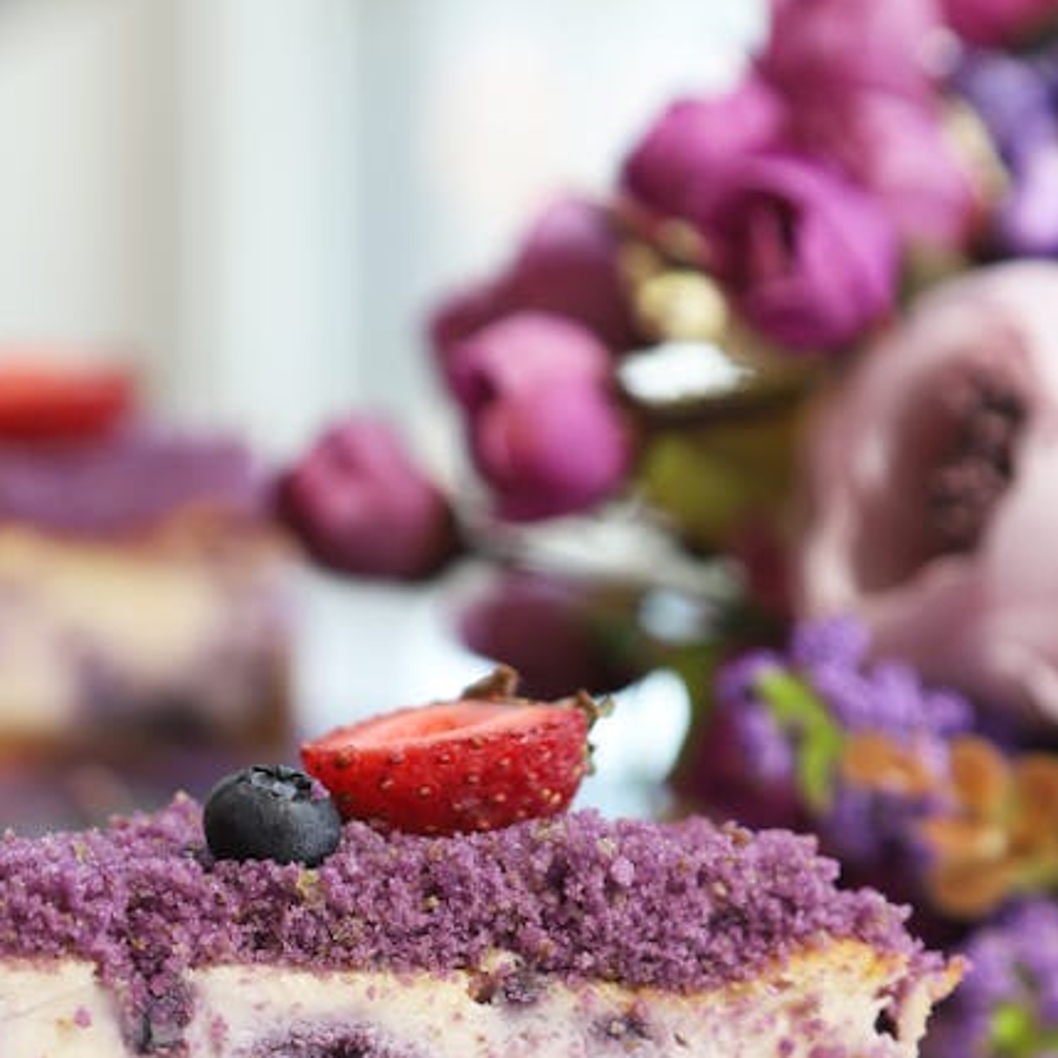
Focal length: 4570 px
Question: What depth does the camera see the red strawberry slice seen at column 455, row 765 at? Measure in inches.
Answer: 17.1

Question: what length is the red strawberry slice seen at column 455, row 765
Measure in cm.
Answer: 2.7

